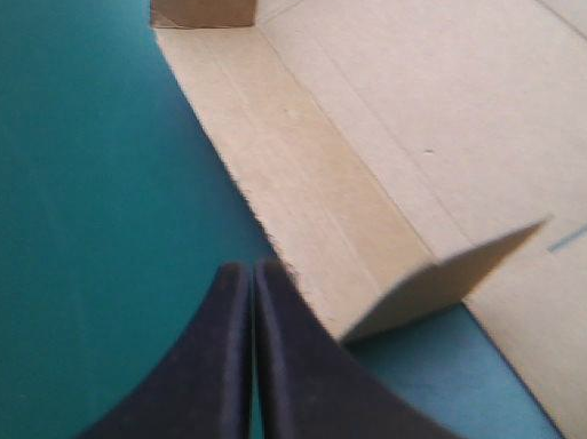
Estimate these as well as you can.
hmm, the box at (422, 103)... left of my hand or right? Right.
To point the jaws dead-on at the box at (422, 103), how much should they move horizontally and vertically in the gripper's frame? 13.1 centimetres to the right and 4.0 centimetres down.
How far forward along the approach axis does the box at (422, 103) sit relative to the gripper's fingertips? Around 29.9 centimetres.
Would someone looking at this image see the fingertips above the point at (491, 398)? Yes.
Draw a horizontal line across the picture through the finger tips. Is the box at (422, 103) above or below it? Above.
